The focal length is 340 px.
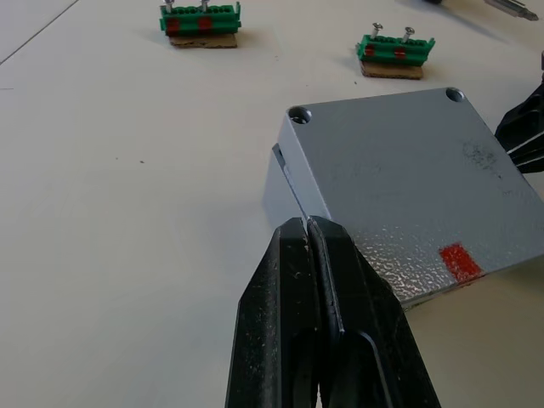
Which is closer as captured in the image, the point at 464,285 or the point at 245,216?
the point at 464,285

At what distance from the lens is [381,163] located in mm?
107

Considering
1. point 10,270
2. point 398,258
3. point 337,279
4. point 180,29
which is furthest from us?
point 180,29

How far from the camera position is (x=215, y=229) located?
0.493 feet

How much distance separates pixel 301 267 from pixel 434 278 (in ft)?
0.145

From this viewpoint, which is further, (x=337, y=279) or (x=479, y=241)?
(x=479, y=241)

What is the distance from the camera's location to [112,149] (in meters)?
0.161

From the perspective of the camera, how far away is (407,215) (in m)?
0.100

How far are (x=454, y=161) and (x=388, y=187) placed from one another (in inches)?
1.15

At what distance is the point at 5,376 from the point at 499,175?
18.4 cm

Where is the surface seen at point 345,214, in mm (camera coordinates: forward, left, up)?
(98, -21, -3)

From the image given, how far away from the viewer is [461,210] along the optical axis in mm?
105

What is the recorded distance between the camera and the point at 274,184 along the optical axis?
0.421ft

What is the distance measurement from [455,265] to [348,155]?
0.045 meters

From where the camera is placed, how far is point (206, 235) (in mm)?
148

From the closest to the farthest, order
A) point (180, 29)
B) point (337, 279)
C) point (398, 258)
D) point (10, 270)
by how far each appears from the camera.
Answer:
point (337, 279) < point (398, 258) < point (10, 270) < point (180, 29)

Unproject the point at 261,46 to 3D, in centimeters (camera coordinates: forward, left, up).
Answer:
(21.6, 0.7, 10.2)

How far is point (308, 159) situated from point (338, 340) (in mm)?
58

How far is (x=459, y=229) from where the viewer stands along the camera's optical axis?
4.03 inches

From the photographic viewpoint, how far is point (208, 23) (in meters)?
0.195

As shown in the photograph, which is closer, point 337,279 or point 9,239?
point 337,279

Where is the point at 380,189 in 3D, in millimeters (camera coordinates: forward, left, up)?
(103, -33, 4)

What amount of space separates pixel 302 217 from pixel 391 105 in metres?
0.051
